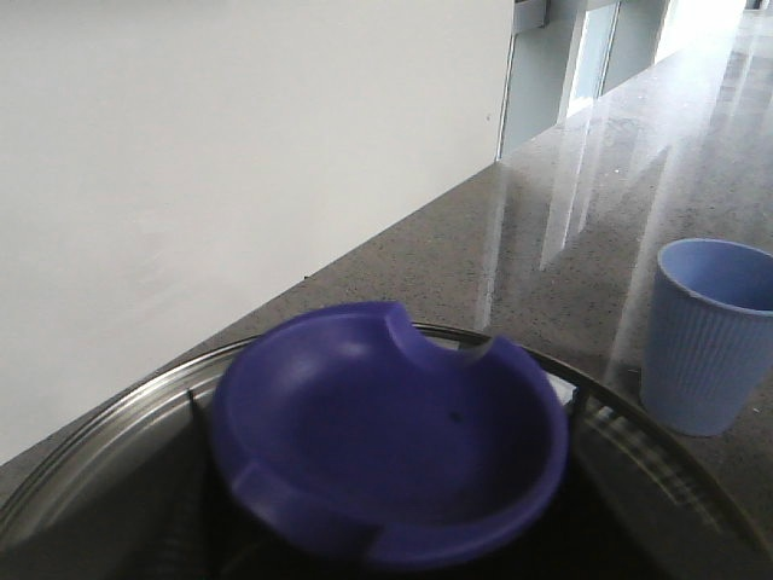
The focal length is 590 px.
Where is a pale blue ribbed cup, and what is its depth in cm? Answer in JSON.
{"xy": [709, 341], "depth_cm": 34.4}
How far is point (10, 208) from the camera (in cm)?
30.6
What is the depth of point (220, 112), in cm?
39.5
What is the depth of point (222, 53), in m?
0.385
